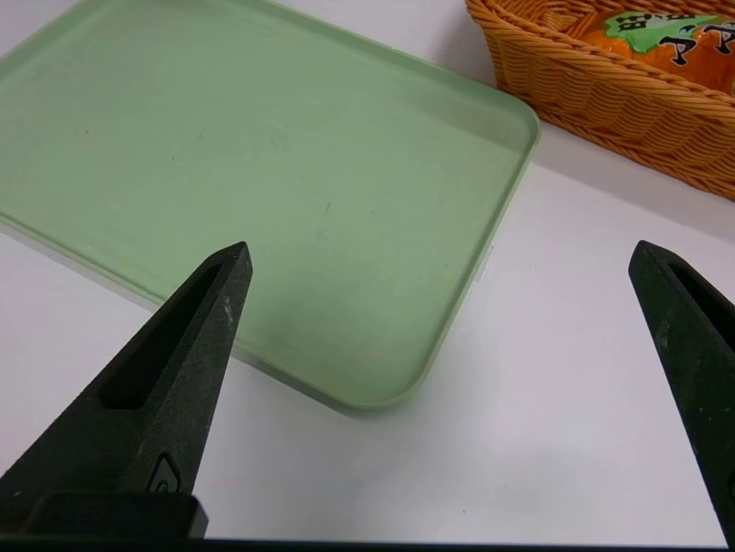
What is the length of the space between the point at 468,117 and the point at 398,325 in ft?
0.60

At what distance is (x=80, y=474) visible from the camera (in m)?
0.06

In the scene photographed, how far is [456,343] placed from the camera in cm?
29.4

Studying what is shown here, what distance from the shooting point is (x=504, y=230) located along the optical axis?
335mm

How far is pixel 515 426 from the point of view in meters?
0.27

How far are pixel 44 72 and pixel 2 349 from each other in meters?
0.23

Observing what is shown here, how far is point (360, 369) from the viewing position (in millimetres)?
284

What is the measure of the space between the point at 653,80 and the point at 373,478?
0.920 ft

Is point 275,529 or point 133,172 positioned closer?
point 275,529

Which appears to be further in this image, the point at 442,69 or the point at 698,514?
the point at 442,69

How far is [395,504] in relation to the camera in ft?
0.83

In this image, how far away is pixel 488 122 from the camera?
1.247ft

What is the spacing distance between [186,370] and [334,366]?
20.5cm

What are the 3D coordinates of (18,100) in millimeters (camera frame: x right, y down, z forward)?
(-254, -128, 376)

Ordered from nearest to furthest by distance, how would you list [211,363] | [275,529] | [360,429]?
1. [211,363]
2. [275,529]
3. [360,429]

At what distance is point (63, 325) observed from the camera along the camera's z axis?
0.968ft

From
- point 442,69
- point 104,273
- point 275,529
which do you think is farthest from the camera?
point 442,69

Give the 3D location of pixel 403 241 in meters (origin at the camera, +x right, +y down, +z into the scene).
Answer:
(0.024, -0.022, 0.327)

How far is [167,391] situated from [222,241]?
0.26m

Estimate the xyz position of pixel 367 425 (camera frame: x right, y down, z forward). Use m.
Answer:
(0.000, 0.081, 0.271)

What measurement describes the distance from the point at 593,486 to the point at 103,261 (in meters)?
0.31

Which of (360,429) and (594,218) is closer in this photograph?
(360,429)

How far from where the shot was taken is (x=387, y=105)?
38.5 centimetres
